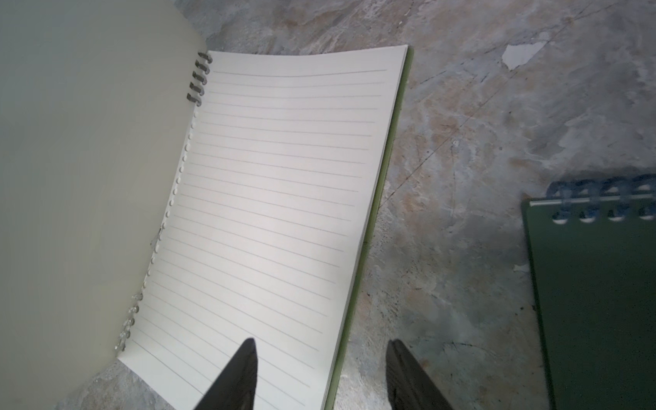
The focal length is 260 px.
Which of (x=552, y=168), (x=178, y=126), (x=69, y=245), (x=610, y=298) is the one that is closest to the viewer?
(x=610, y=298)

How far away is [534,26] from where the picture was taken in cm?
15.9

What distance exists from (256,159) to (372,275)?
0.122m

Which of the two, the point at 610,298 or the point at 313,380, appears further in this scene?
the point at 313,380

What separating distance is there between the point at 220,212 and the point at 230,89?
111 mm

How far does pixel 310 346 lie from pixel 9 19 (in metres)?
0.218

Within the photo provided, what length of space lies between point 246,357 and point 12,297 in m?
0.158

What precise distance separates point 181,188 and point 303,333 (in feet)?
0.532

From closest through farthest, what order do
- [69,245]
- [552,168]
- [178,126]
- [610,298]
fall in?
[610,298], [552,168], [69,245], [178,126]

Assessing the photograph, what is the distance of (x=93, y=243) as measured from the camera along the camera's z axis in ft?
0.564

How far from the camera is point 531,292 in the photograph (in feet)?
0.418

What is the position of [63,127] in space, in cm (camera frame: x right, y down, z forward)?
(-15.4, -4.2, 14.5)

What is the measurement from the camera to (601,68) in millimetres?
141

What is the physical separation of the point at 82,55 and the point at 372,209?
0.633 ft

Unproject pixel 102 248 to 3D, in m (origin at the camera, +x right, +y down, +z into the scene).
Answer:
(-0.161, 0.029, 0.178)

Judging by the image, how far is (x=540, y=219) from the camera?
0.131 meters

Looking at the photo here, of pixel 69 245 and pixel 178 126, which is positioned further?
pixel 178 126

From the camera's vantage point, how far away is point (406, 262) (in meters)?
0.151

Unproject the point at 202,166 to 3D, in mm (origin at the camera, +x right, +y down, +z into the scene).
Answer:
(-112, -32, 227)

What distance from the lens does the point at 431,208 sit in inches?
6.04

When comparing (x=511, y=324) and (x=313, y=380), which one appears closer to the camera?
(x=511, y=324)

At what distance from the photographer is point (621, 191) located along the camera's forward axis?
0.401 feet

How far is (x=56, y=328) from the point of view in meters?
0.159
